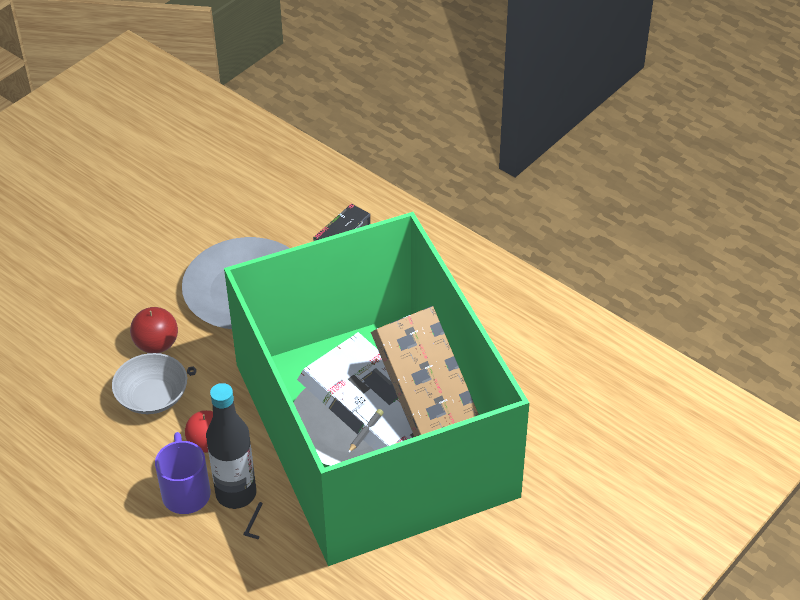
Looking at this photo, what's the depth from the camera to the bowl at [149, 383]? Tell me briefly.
I'd estimate 7.9 ft.
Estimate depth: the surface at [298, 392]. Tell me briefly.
Close to 7.8 ft.
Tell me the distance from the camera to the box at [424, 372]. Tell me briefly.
About 7.2 ft.
